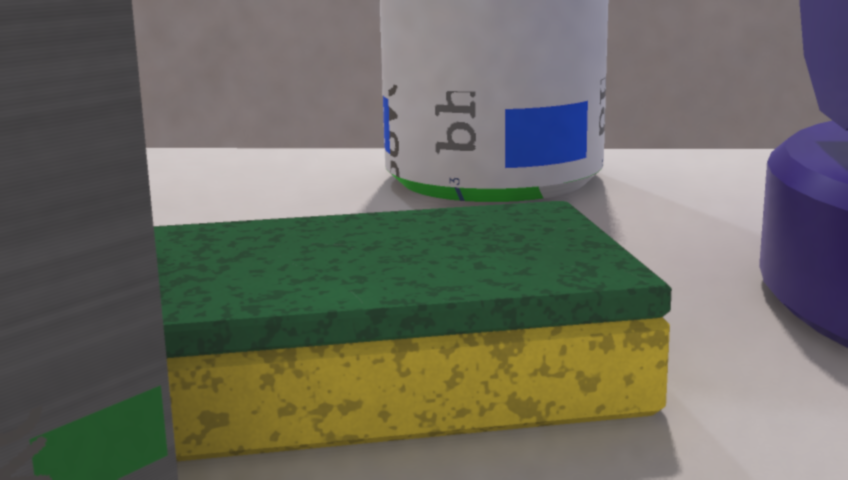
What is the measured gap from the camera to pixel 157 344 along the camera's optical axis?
150mm

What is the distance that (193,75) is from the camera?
806 millimetres

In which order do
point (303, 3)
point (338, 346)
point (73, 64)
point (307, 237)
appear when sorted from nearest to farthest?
point (73, 64) < point (338, 346) < point (307, 237) < point (303, 3)

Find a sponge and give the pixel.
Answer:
(404, 327)

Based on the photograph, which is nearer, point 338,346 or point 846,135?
point 338,346

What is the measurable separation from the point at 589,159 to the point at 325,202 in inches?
3.56

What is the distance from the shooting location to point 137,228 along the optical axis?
14.4 cm

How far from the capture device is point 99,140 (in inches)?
5.39

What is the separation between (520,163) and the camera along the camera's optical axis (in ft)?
1.12

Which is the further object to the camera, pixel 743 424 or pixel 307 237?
pixel 307 237

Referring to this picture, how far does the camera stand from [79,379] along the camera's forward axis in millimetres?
141

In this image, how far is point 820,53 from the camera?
25.5 centimetres

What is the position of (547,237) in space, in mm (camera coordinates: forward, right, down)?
(219, 26, -1)

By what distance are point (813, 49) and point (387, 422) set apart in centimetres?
15.2

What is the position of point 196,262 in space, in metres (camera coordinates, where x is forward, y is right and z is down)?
(0.207, -0.045, 0.004)

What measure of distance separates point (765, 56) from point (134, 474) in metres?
0.69

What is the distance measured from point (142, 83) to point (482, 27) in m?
0.54

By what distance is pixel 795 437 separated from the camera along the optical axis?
0.19 m
